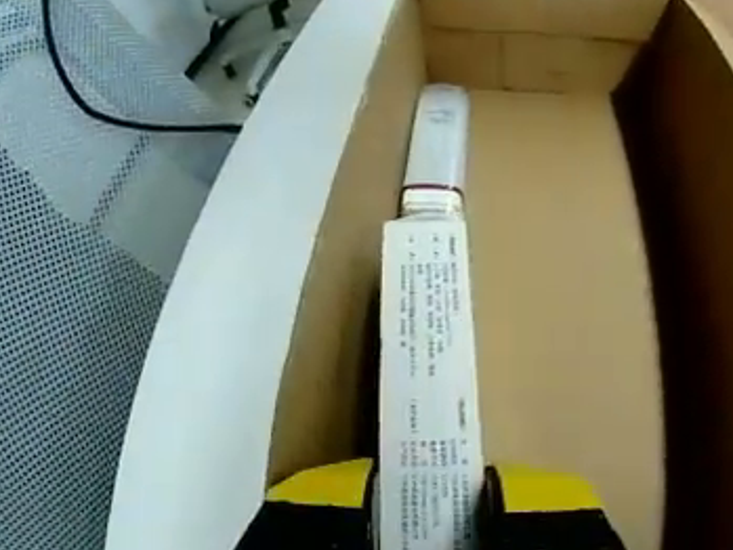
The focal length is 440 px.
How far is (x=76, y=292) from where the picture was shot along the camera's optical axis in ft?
0.733

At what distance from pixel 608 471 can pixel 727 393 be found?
0.188ft

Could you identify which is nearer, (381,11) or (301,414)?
(301,414)

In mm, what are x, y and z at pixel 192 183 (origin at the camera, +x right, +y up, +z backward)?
(-126, 63, -295)

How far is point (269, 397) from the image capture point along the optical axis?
193mm

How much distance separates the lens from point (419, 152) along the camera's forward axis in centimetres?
20.6

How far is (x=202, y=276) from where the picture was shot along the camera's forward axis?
236 millimetres

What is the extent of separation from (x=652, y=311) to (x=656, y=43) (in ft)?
0.524

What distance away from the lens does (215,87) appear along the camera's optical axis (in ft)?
5.687

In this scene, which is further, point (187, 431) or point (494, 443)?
point (187, 431)

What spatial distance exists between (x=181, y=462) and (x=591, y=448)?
0.180m

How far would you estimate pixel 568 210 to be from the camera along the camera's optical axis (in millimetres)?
205

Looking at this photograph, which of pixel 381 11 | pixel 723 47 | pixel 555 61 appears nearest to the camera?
pixel 723 47

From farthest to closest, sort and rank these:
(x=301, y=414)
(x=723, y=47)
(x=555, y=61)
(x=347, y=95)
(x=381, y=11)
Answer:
(x=381, y=11)
(x=347, y=95)
(x=555, y=61)
(x=723, y=47)
(x=301, y=414)

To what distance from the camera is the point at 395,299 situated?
0.415 feet

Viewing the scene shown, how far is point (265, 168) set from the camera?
26.8cm

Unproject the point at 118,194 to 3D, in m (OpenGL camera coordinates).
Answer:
(-0.159, 0.049, -0.249)

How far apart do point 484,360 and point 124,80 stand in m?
0.267

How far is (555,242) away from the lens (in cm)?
19.8

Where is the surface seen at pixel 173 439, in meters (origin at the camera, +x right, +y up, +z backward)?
(-0.096, -0.079, -0.192)

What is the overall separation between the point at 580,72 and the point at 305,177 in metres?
0.180

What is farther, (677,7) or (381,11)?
(381,11)

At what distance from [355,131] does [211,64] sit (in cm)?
209.1
